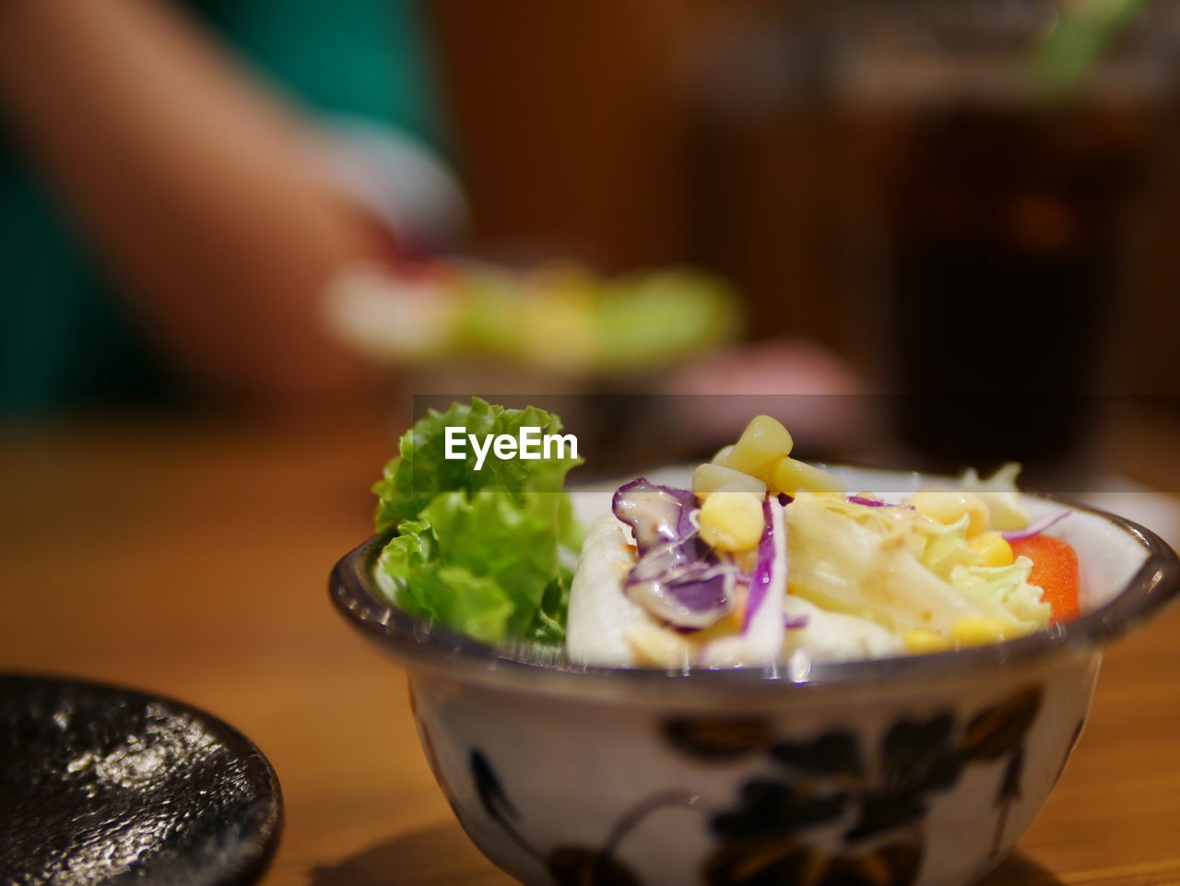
Input: Depth estimate for the corn kernel at (801, 478), please. Use inches.
Output: roughly 10.1 inches
Input: Checking: how far is the green lettuce leaf at (478, 530) from my camera right now, in inches?
Output: roughly 9.6 inches
Input: What's the z-distance of the orange carrot slice from the camera, in inches?
Output: roughly 10.0 inches
